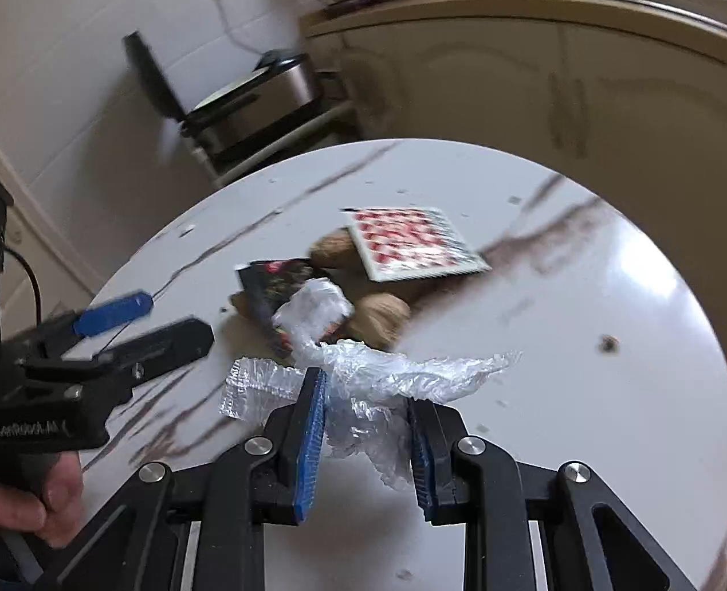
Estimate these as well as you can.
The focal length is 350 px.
Question: How far into the scene is the point at (275,157), counting from the camera?
[a] 57 in
[b] 34 in
Answer: [b] 34 in

Question: Estimate the camera's range to the point at (199,160).
[a] 130 in
[b] 80 in
[c] 30 in
[d] 49 in
Answer: [c] 30 in

Question: Next: the point at (574,105) or the point at (164,447), which is closer to the camera?
[a] the point at (574,105)
[b] the point at (164,447)
Answer: [b] the point at (164,447)

